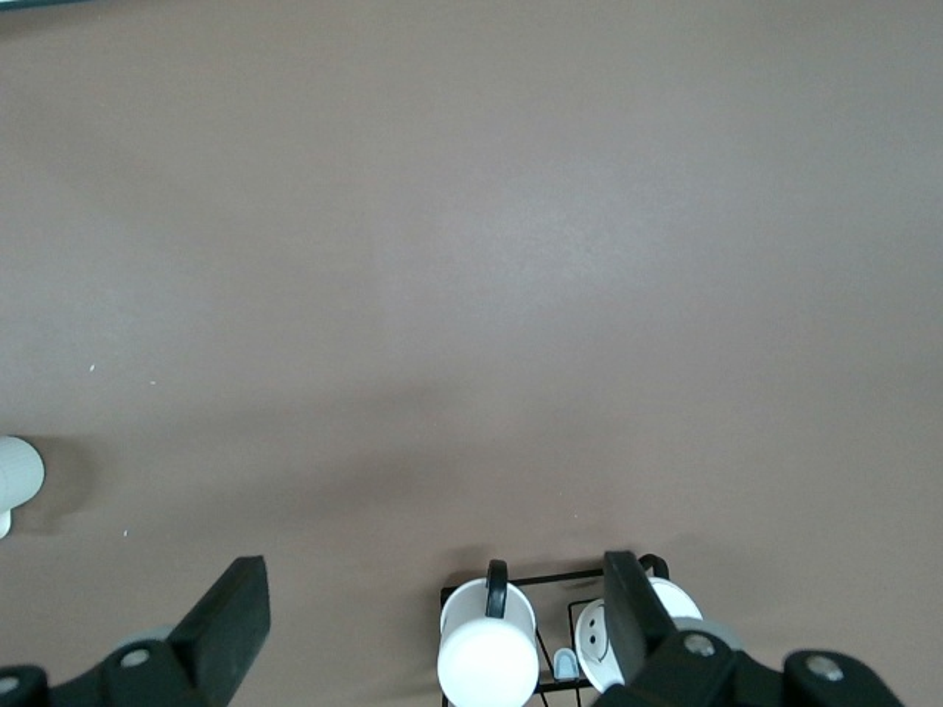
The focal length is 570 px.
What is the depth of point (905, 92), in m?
0.577
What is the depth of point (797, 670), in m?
0.095
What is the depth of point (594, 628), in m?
0.526
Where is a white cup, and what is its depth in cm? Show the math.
Location: (489, 666)
Edges: (442, 634), (534, 634)
Apparent size = 534 - 442 = 92 px
Physical size ≈ 7.9 cm
Distance = focal length · physical size / apparent size = 570 · 7.9 / 92 = 48.9 cm
